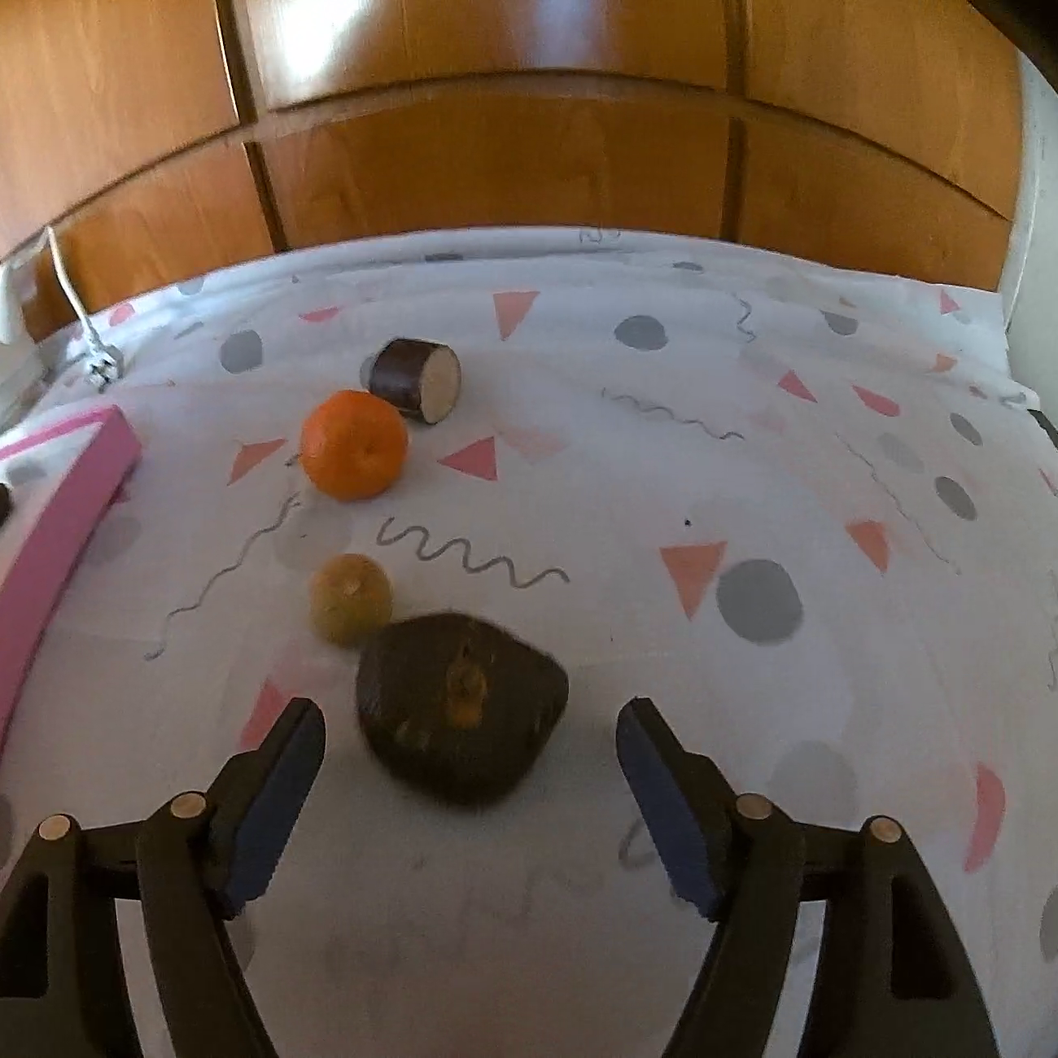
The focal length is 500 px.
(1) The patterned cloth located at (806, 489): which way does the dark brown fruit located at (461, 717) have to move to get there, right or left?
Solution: right
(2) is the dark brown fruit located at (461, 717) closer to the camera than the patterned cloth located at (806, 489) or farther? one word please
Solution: closer
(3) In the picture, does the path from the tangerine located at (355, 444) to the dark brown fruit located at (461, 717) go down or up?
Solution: down
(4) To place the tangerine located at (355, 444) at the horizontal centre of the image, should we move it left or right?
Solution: right
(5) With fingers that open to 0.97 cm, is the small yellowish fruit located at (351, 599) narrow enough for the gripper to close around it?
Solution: No
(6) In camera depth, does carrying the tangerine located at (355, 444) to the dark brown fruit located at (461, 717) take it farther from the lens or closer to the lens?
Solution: closer
